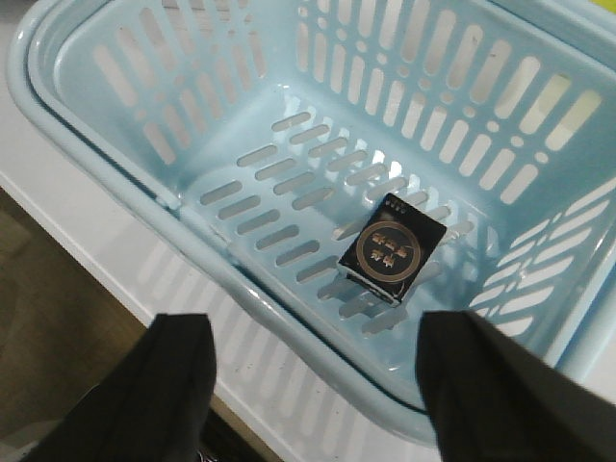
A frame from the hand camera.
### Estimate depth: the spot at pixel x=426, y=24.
Approximately 12 inches.

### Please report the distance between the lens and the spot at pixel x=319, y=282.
Estimated at 15 inches.

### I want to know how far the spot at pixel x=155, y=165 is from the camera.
Looks like 15 inches.

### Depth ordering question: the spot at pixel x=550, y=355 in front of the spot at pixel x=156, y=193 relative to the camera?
Yes.

